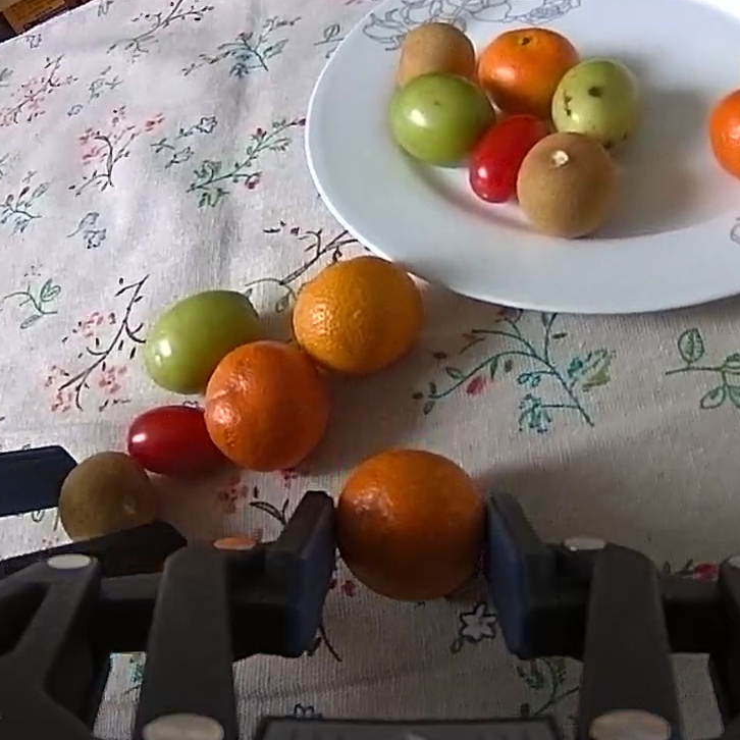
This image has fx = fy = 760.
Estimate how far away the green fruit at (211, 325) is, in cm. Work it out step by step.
True span ~ 3.6 cm
Endpoints: (152, 379), (245, 296)
Apparent span = sqrt((245 - 152)**2 + (379 - 296)**2) = 125 px
Distance = focal length * true span / apparent span = 760 * 3.6 / 125 = 21.9 cm
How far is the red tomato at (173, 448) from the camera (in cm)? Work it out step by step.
True span ~ 2.2 cm
Endpoints: (154, 409), (190, 481)
Apparent span = sqrt((190 - 154)**2 + (481 - 409)**2) = 80 px
Distance = focal length * true span / apparent span = 760 * 2.2 / 80 = 20.9 cm
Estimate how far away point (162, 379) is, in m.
0.21
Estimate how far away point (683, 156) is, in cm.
21.5
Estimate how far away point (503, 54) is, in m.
0.23
